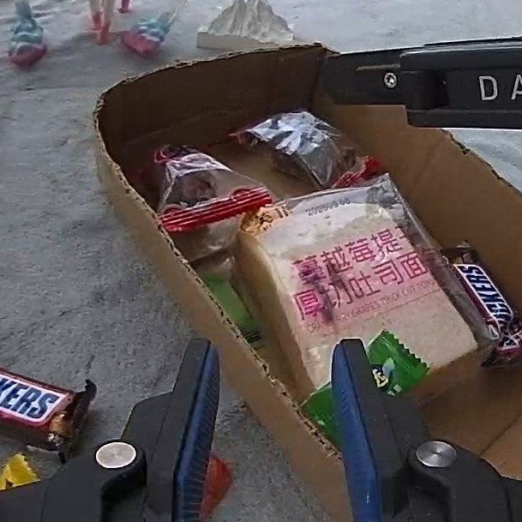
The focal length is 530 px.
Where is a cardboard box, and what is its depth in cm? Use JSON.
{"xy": [521, 413], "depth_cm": 23.5}
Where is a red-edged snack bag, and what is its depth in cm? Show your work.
Position in the image: (307, 147)
Edges: (293, 176), (326, 123)
Span in the image = √((326 - 293)² + (176 - 123)²) = 62 px
Real span ≈ 3.8 cm
Depth = focal length · real span / span in the image = 530 · 3.8 / 62 = 32.5 cm
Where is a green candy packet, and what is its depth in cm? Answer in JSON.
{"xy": [397, 370], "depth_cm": 19.5}
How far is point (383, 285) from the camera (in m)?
0.229
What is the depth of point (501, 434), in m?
0.225
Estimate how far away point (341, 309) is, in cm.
22.2
